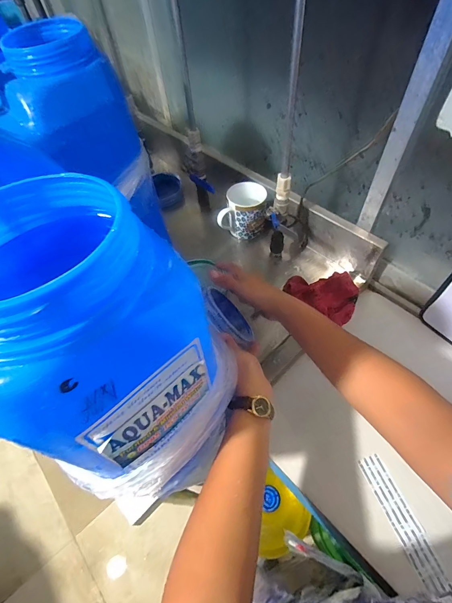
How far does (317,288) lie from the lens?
61.8 cm

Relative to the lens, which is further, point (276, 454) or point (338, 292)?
point (338, 292)

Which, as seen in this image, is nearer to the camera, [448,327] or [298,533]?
[448,327]

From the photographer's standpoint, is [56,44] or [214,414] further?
[56,44]

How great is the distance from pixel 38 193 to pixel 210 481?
12.11 inches

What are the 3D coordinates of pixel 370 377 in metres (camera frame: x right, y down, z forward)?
(0.173, 0.091, 0.371)

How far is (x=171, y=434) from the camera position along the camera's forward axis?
302 millimetres

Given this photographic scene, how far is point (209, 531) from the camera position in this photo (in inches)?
11.41

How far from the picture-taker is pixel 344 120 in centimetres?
56.9

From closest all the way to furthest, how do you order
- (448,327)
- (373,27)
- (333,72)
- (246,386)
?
1. (246,386)
2. (373,27)
3. (333,72)
4. (448,327)

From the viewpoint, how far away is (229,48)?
0.668 metres

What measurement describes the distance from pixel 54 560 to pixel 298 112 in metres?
1.551

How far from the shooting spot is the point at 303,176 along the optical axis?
71.7cm

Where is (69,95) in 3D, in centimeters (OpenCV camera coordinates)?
(-21.2, -27.9, 42.1)

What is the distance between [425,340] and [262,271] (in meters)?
0.362

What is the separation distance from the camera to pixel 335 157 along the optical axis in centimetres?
63.1

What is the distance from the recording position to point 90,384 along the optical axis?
0.605ft

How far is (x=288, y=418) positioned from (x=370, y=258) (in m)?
0.342

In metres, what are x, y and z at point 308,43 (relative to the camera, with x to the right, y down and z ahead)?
(0.142, -0.444, 0.534)

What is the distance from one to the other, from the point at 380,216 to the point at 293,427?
421 mm

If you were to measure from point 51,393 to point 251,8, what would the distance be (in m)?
0.743

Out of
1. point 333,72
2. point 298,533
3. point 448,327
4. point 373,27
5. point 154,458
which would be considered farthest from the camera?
point 298,533

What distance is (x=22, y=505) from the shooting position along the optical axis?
1182 millimetres
